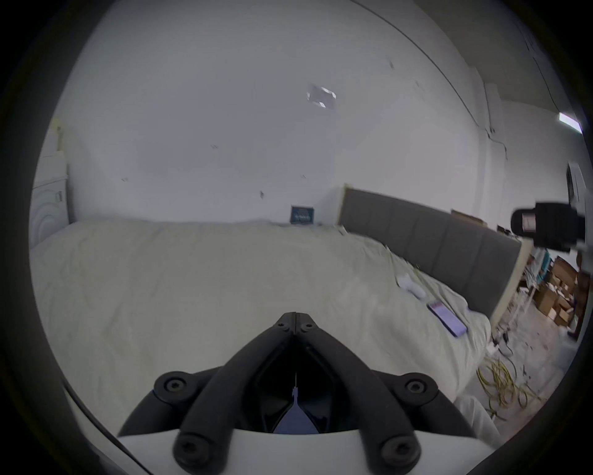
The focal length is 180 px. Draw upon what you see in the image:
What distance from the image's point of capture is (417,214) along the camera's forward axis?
67.0 cm

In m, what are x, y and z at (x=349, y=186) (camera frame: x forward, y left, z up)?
(1.222, -0.385, 0.377)

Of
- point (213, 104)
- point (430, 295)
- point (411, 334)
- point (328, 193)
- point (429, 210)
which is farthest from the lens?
point (328, 193)

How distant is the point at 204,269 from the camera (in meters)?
0.489

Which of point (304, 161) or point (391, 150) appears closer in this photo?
point (304, 161)

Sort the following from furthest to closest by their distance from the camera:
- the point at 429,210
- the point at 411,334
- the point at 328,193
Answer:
the point at 328,193, the point at 429,210, the point at 411,334

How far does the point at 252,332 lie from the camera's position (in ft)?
1.048

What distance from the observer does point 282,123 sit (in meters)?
0.996

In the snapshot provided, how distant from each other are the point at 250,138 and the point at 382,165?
1.147 m

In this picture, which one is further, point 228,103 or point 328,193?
point 328,193

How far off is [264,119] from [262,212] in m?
0.625

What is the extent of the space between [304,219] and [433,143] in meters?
1.916

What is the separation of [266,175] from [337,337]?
102.1cm

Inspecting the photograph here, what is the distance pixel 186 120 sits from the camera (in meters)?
0.776

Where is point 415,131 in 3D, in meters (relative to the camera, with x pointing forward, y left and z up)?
(1.366, -1.269, 1.146)

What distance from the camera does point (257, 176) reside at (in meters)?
1.071

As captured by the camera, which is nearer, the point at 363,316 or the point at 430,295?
the point at 363,316

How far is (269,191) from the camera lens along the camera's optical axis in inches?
44.73

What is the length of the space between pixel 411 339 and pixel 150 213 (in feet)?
4.686

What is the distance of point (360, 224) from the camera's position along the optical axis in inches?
41.02

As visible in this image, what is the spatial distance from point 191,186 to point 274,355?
1.149 meters

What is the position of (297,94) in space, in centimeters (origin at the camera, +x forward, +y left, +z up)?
(94.4, -0.6, 99.4)

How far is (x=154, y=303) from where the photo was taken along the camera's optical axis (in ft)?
0.997
